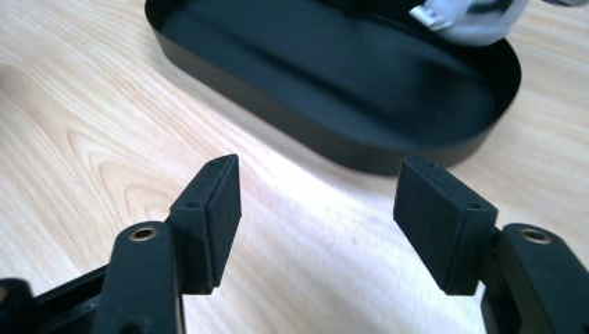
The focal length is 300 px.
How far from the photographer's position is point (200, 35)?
0.882 ft

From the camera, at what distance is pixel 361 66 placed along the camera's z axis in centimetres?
23.6

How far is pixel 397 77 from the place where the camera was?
227 millimetres

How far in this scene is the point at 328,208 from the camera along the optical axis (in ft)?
0.570

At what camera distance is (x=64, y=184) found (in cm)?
19.2

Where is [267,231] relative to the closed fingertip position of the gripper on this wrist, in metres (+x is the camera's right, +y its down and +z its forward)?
(-0.023, 0.029, 0.055)

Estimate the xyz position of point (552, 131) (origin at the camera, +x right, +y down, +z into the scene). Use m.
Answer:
(0.168, -0.023, 0.195)

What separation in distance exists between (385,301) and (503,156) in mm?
119

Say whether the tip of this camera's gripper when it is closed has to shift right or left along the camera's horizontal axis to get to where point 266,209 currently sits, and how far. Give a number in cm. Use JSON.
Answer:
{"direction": "left", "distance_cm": 2.5}

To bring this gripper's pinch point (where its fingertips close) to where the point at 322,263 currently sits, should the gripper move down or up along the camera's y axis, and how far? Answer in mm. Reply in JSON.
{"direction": "down", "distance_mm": 44}

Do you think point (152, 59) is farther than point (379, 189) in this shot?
Yes

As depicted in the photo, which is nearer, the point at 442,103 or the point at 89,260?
the point at 89,260

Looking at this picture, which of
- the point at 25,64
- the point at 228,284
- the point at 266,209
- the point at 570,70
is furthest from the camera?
the point at 25,64

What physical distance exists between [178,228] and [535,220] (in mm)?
184

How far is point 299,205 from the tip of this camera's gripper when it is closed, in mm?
65

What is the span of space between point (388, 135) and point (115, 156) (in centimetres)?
18.2

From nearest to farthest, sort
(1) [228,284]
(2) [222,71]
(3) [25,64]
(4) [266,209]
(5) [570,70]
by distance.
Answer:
1. (1) [228,284]
2. (4) [266,209]
3. (2) [222,71]
4. (5) [570,70]
5. (3) [25,64]

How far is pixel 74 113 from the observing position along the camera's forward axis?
8.92 inches

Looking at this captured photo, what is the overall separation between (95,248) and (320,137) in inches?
5.58

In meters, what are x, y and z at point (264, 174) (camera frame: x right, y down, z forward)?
(-0.018, 0.005, 0.188)

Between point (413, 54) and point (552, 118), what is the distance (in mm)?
104

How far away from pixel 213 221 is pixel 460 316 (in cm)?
13.1

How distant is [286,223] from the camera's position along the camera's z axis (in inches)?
6.68

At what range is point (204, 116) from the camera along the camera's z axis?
8.57 inches

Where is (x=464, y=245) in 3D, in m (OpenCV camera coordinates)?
(0.042, 0.019, 0.074)

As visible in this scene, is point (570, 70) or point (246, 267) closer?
point (246, 267)

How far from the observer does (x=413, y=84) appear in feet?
0.730
